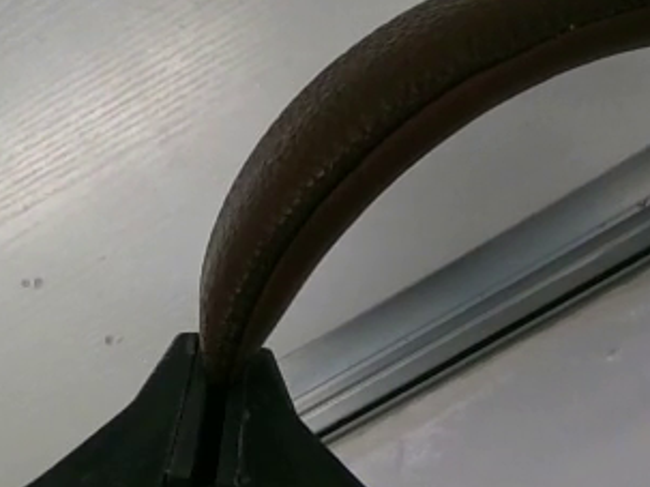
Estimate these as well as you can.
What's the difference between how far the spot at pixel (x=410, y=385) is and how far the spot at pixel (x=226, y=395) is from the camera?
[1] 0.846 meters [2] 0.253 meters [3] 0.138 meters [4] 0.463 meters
[2]
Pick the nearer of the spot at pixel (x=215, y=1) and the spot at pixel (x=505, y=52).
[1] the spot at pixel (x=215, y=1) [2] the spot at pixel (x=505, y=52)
[2]
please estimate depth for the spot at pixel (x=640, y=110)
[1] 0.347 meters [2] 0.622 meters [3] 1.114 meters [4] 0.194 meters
[1]
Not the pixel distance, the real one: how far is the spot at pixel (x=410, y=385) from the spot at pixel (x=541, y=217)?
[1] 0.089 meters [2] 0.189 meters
[1]
